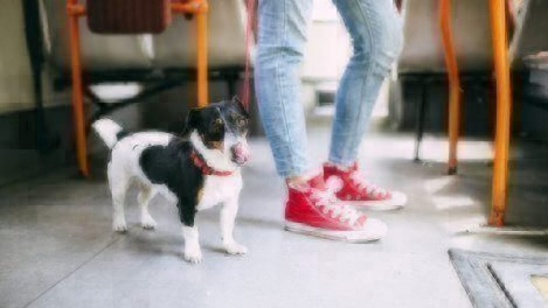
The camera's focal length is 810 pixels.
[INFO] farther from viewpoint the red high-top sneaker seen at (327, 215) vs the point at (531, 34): point at (531, 34)
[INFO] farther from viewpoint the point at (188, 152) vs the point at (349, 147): point at (349, 147)
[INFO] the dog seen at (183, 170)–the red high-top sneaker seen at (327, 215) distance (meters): 0.4
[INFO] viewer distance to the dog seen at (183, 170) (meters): 1.9
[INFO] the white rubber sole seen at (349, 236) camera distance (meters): 2.0
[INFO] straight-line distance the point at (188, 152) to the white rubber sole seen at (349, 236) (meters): 0.4
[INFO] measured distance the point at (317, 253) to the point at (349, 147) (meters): 0.4
